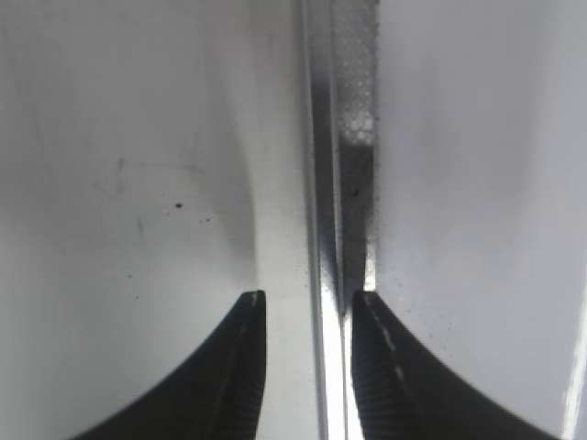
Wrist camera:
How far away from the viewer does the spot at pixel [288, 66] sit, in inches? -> It's about 4.4 in away.
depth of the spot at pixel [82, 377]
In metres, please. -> About 0.143 m.
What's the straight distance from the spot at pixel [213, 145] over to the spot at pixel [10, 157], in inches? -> Best guess: 2.1 in.
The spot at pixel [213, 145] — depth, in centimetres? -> 11.8 cm or so.
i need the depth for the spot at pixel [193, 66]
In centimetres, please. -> 11.1 cm from the camera.
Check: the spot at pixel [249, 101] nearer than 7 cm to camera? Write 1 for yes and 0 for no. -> 0
